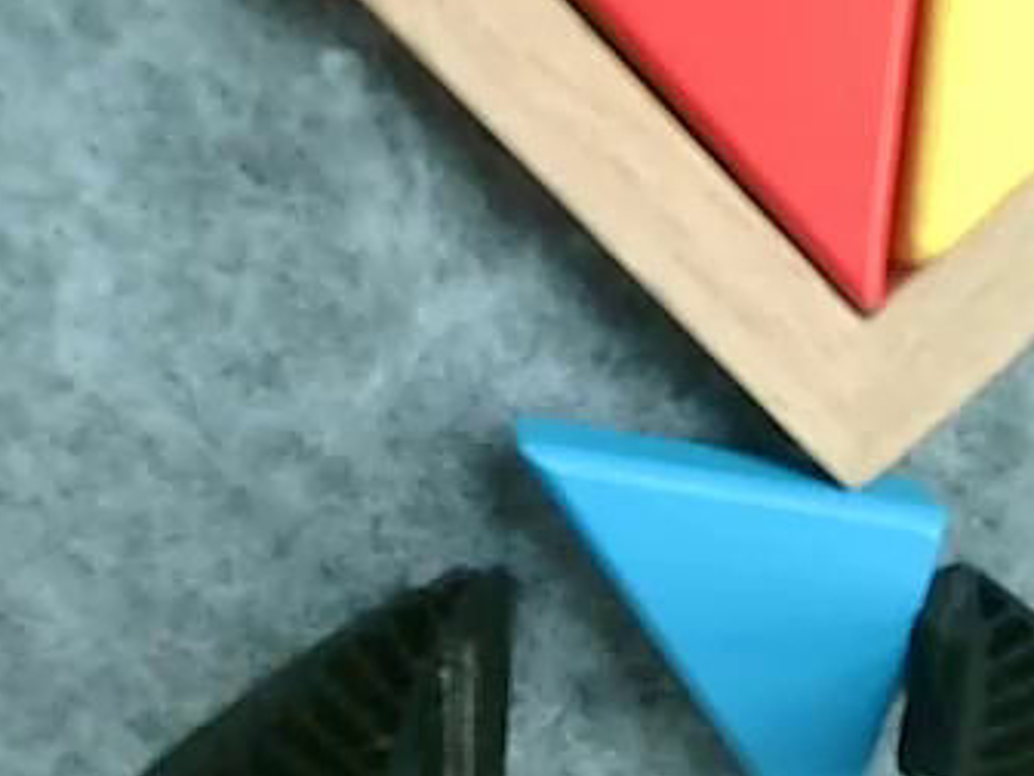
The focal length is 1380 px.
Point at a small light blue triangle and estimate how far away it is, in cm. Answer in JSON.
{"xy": [767, 592], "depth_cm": 10.5}
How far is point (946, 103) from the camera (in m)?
0.097
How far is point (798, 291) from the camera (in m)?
0.101
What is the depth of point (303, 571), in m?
0.114
